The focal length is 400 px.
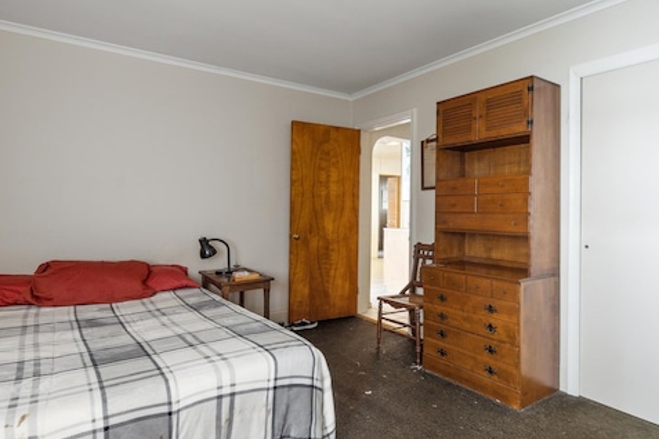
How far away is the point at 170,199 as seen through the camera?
12.8ft

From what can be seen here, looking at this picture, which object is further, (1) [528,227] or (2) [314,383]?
(1) [528,227]

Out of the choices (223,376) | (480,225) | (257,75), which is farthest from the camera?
(257,75)

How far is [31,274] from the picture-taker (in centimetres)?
333

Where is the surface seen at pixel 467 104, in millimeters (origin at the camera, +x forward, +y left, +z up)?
(2992, -1056, 882)

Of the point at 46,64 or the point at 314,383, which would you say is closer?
the point at 314,383

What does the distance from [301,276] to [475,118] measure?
8.14 ft

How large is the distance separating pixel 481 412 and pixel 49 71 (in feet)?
13.6

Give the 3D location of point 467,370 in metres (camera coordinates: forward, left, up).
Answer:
(2.89, -1.00, -1.08)

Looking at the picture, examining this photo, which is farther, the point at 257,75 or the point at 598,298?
the point at 257,75

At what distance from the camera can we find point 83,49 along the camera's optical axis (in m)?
3.47

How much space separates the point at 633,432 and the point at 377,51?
3297 mm

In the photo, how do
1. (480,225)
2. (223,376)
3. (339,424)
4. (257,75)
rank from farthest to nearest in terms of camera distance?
(257,75) > (480,225) > (339,424) > (223,376)

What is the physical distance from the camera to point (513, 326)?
2.58 metres

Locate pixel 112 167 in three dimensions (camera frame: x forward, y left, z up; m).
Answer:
(3.63, 1.91, 0.46)

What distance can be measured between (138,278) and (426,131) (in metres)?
2.86

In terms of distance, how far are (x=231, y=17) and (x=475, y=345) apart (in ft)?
9.73

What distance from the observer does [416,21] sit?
2.93 m

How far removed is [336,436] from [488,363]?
1155 mm

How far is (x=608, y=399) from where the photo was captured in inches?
103

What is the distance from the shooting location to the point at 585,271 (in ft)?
9.01

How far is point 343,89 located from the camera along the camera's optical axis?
4.74 meters

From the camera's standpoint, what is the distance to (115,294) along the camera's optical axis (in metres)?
2.99
